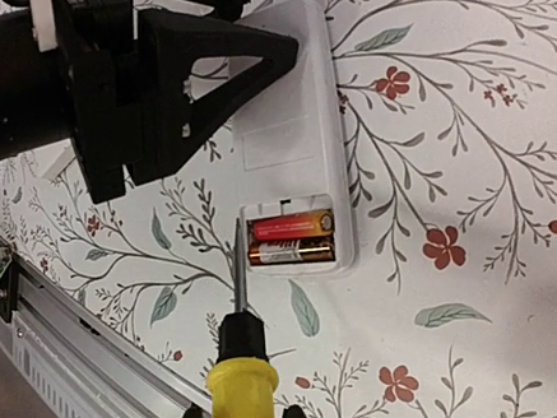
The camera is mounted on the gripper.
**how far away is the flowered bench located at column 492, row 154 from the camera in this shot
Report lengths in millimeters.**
159 mm.

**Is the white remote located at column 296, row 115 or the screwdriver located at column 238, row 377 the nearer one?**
The screwdriver.

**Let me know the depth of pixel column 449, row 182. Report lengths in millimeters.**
169 mm.

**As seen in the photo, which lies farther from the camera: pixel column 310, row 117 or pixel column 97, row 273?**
Pixel column 97, row 273.

